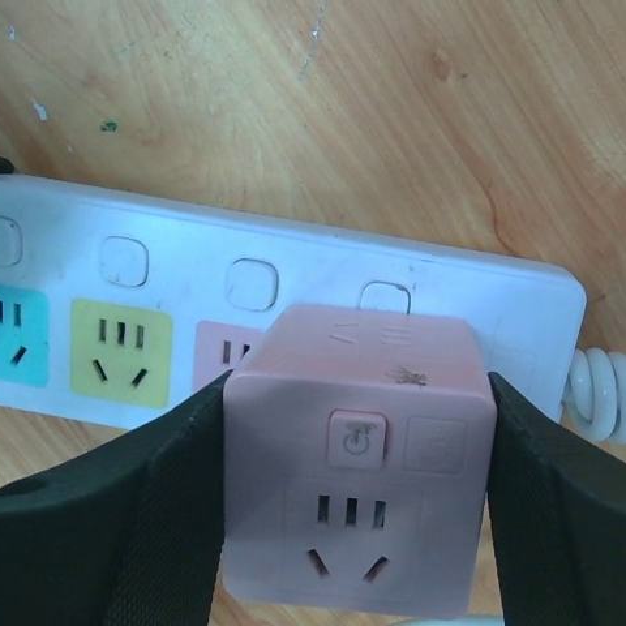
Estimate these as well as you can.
- If you ran np.fliplr on the photo, which side would the power strip appear on, left or right?
Options: left | right
- right
- Hit the power strip sideways toward the farthest side edge of the frame. Which way is that, right or left?
Options: left | right
- right
- Would a line sliding down from the top of the photo reach the pink plug before the power strip?
Options: yes | no
- no
- If the arm drove the camera straight at either of the pink plug or the power strip at the same speed, which would leave less time to stop before impact?
Options: the pink plug | the power strip
- the pink plug
